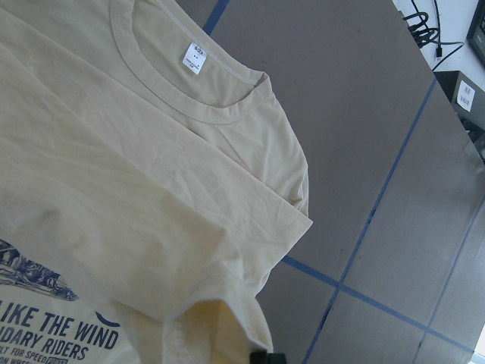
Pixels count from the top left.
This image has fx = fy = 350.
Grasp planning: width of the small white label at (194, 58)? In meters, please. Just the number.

0.019

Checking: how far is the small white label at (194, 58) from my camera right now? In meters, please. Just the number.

0.347

